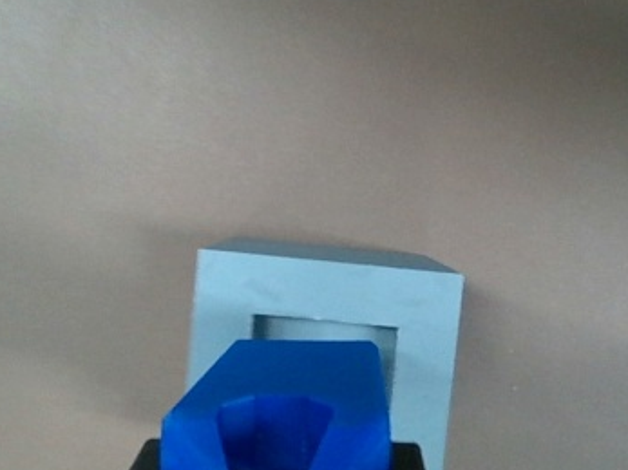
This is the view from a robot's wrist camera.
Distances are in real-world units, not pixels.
The straight-line distance between pixel [404, 396] and pixel [145, 75] is 17.9 centimetres.
Seen from the camera, pixel [404, 396] lies at a depth of 23.9 centimetres.
Measured from the camera, pixel [210, 9] is 30.9 centimetres away.
From the viewpoint of this photo, pixel [145, 75] is 31.0 centimetres away.
From the camera's viewpoint, the farther of pixel [46, 210] and pixel [444, 387] is pixel [46, 210].
Pixel [268, 18] sits 30.9 centimetres from the camera.
